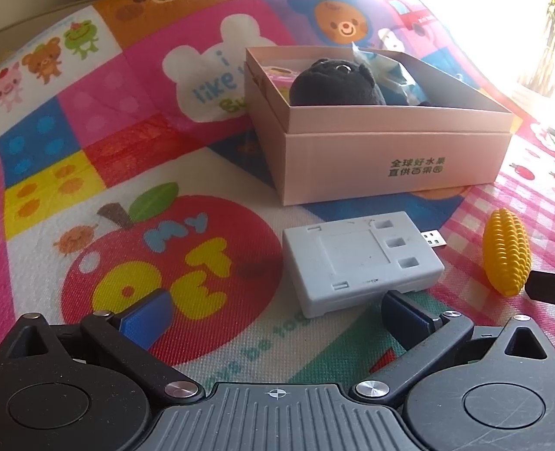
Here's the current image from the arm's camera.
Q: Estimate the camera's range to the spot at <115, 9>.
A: 323 mm
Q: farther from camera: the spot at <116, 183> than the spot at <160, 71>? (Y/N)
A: N
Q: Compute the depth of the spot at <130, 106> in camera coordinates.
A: 322 mm
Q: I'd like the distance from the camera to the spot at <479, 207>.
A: 218 mm
